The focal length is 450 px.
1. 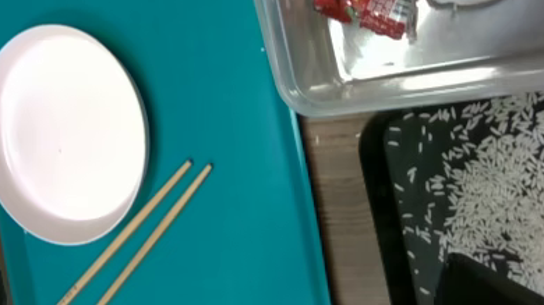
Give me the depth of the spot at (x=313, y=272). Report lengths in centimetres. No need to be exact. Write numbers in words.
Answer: thirty-four centimetres
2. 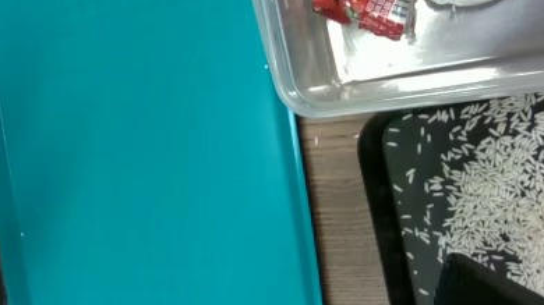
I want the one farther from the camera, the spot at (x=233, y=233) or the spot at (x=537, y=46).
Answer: the spot at (x=233, y=233)
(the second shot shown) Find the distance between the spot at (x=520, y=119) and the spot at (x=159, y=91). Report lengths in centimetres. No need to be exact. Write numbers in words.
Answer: twenty-five centimetres
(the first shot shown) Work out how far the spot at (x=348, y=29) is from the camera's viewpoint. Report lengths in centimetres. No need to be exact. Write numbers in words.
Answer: thirty centimetres
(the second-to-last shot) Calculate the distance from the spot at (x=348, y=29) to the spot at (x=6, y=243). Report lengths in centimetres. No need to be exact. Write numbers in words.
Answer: thirty-seven centimetres
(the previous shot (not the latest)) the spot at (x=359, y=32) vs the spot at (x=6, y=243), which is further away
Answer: the spot at (x=6, y=243)
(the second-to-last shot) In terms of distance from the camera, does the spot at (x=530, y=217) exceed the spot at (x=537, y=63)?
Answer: yes
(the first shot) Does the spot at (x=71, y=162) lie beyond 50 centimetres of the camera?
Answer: no
